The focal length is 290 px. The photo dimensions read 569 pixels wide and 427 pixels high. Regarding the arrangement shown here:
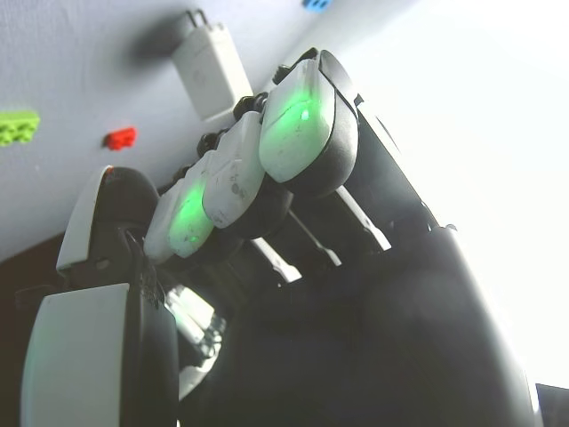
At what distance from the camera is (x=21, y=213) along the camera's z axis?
1.398 feet

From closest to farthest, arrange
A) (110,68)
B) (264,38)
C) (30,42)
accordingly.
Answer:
(30,42) → (110,68) → (264,38)

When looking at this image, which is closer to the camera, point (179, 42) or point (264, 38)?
point (179, 42)

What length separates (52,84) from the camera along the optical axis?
10.16 inches

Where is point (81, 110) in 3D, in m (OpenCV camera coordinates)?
(-0.245, -0.128, 0.318)

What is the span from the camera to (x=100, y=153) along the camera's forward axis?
43.1 cm

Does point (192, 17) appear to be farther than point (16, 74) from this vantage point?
Yes

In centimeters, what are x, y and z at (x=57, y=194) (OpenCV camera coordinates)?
(-38.7, -5.1, 45.3)

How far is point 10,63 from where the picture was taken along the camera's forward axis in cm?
21.2

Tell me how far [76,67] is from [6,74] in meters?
0.055

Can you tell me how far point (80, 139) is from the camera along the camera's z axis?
1.197 ft

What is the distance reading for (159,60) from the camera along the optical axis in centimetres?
33.2

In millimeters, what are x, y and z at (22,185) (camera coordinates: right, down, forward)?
(-358, -53, 363)

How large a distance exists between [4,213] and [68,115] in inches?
8.13

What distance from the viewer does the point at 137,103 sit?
379mm

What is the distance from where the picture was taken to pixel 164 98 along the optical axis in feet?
1.362

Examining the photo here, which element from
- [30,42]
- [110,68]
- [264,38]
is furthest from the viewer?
[264,38]

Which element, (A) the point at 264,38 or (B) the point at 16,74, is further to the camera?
(A) the point at 264,38

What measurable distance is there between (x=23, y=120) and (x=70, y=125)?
2.56 inches

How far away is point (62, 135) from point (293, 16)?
0.358 meters

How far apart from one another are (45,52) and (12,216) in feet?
1.032

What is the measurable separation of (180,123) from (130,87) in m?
0.187

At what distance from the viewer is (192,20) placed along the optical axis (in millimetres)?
306
